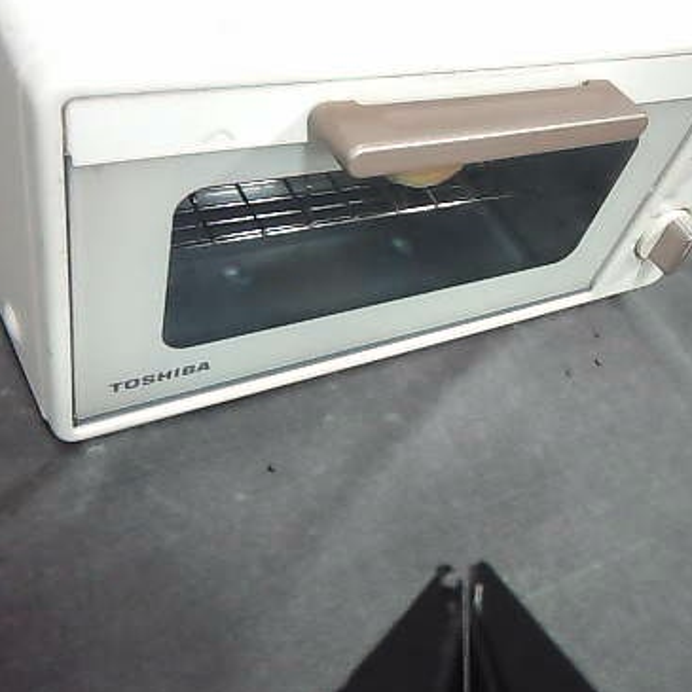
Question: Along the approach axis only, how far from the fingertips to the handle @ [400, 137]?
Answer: The handle @ [400, 137]: 7.1 in.

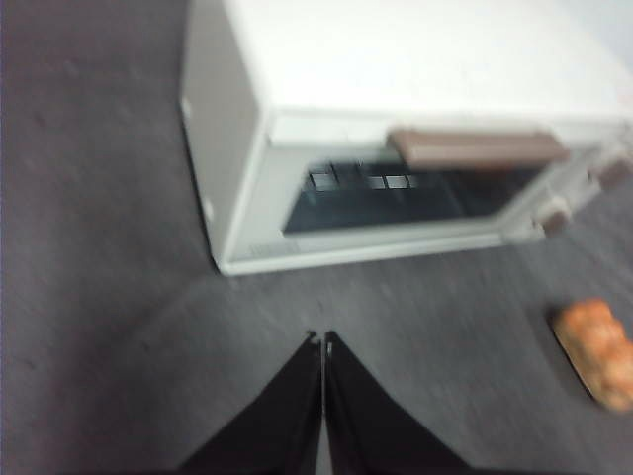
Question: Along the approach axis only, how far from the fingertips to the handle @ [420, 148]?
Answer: The handle @ [420, 148]: 6.0 in.

